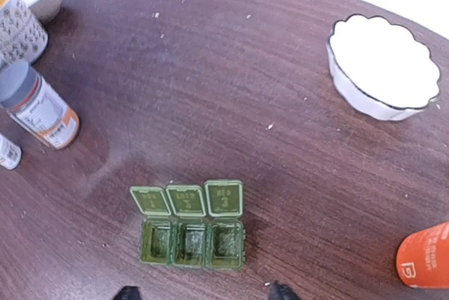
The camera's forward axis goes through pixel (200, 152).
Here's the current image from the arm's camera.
### Tell me the x, y, z offset in centimetres from the gripper's fingertips to the flowered mug, along camera axes x right, y down, z forward.
-29.1, -24.6, 21.7

